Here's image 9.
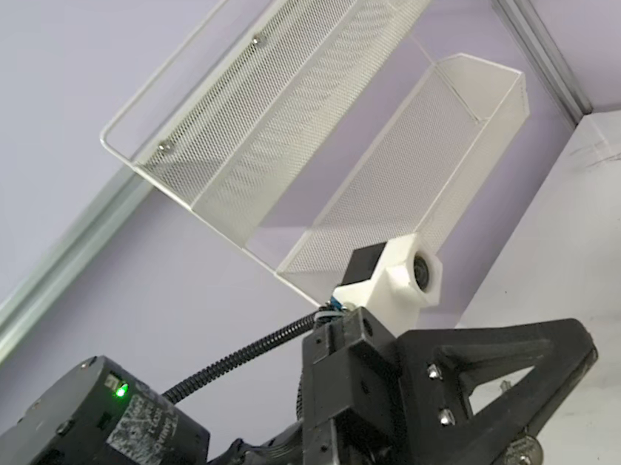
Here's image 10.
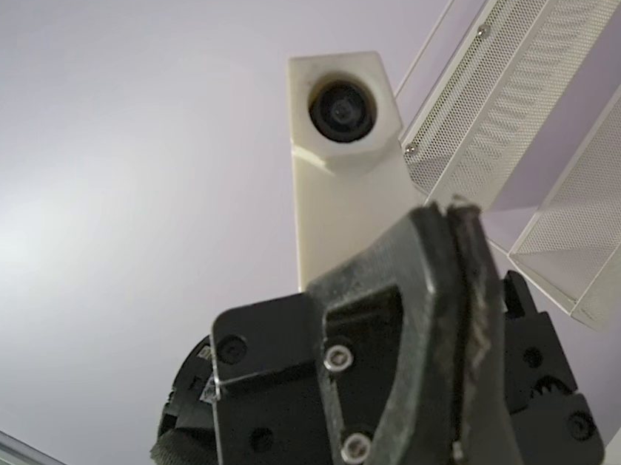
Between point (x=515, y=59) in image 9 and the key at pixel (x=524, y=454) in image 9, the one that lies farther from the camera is point (x=515, y=59) in image 9.
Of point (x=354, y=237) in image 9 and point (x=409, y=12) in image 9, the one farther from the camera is point (x=354, y=237) in image 9.
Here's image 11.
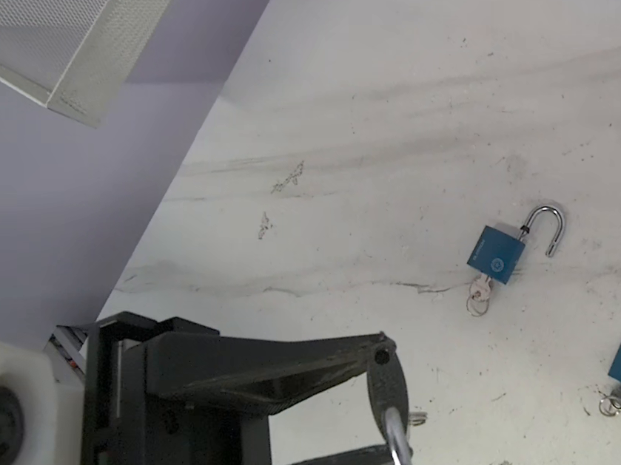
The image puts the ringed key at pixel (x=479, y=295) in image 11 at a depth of 0.383 m.
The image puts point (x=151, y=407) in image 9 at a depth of 0.210 m.
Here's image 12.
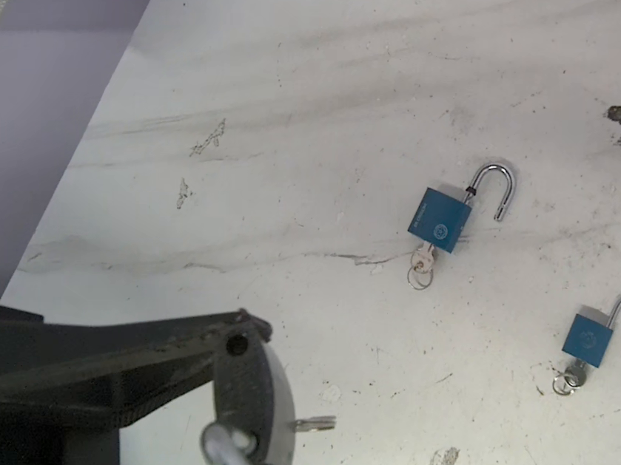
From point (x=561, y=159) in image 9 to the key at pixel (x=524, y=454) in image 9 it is 0.614 m.
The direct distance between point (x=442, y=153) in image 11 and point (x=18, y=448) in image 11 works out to 0.381 m.
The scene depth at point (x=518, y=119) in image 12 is 0.342 m.
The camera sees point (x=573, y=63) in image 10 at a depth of 0.412 m.
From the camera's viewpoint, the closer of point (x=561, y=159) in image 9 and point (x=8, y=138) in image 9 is point (x=8, y=138) in image 9.
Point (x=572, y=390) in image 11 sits 0.318 m from the camera.
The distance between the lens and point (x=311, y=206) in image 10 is 0.169 m.
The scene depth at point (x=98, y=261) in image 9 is 0.568 m.
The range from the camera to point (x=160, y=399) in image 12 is 0.172 m.
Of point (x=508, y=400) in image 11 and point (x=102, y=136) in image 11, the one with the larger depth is point (x=102, y=136) in image 11.
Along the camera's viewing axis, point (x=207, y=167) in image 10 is 0.629 m out.
